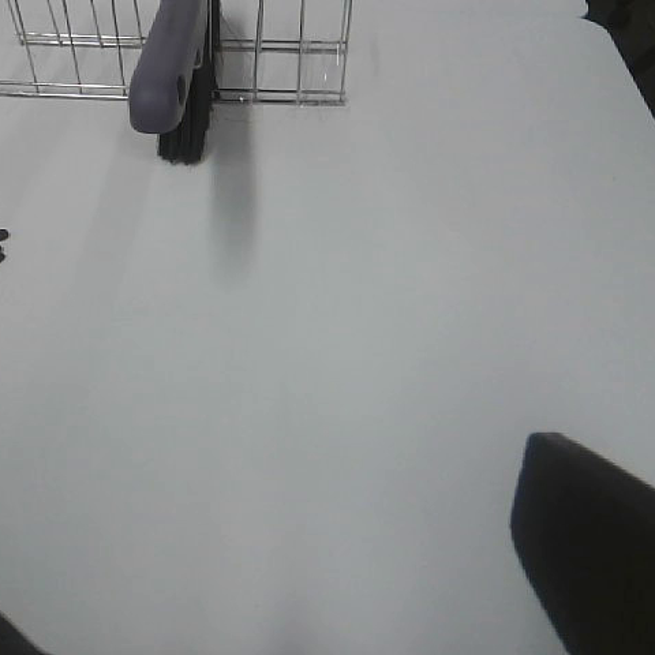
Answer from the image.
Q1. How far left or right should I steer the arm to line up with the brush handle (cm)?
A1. 3.0 cm to the left

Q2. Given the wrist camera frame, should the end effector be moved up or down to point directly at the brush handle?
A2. up

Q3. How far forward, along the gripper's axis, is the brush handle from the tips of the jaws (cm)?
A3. 30.6 cm

